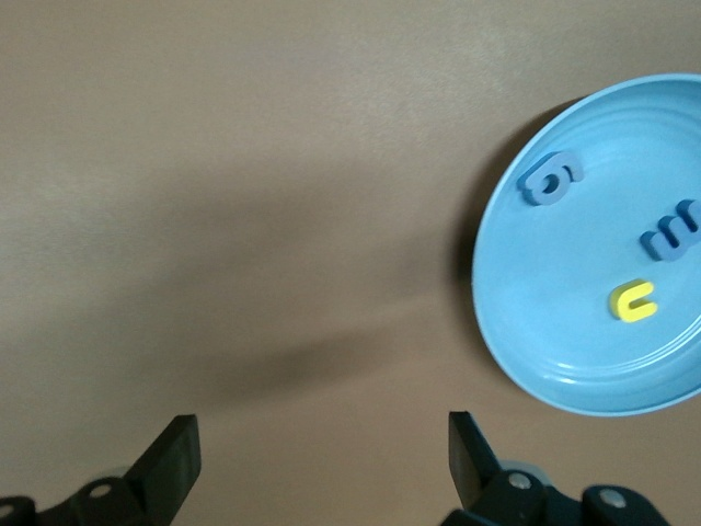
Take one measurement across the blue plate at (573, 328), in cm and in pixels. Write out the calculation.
Physical size ~ 18.5 cm
Edge pixels: (586, 98), (586, 413)
Size in pixels = 413 - 98 = 315 px
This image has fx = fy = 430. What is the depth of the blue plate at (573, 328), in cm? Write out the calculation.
Depth = focal length * physical size / size in pixels = 430 * 18.5 / 315 = 25.3 cm
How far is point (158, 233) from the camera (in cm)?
23.8
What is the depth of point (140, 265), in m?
0.24
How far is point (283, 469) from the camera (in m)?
0.28
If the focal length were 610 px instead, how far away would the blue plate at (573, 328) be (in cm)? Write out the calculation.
Depth = focal length * physical size / size in pixels = 610 * 18.5 / 315 = 35.8 cm
